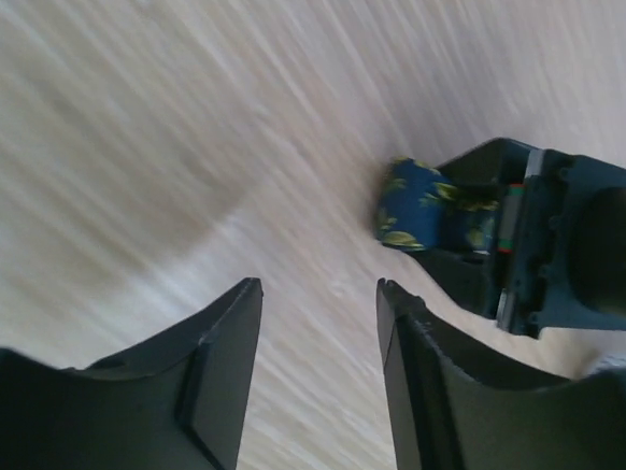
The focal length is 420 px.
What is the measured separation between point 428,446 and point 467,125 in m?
0.240

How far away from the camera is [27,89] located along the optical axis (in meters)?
0.153

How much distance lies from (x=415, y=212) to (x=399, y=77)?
80 millimetres

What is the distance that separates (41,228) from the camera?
0.540 ft

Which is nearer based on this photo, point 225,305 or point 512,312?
point 225,305

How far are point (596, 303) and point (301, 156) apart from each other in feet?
0.491

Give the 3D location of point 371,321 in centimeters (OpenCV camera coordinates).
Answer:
(3.7, 5.4, 26.6)

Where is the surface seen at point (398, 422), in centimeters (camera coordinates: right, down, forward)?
(2.3, 5.0, 11.3)

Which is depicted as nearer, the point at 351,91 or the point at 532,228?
the point at 532,228

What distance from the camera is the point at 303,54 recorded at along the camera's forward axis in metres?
0.205

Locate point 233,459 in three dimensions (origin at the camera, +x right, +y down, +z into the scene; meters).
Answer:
(-0.021, 0.059, 0.112)

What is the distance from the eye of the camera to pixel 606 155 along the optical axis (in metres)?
0.382

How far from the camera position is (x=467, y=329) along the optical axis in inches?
12.71

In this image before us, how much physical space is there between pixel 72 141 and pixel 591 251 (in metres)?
0.211

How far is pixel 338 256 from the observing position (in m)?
0.242

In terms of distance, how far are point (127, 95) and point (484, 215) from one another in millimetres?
179

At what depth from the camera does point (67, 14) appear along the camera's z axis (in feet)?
0.506

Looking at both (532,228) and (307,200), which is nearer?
(532,228)

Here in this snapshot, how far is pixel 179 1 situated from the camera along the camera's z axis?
0.565 feet

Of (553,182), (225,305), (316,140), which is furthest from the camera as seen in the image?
(316,140)

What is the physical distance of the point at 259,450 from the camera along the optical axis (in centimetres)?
24.1

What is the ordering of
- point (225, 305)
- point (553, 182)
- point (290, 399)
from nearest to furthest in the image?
point (225, 305), point (553, 182), point (290, 399)

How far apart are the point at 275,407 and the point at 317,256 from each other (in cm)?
8.9
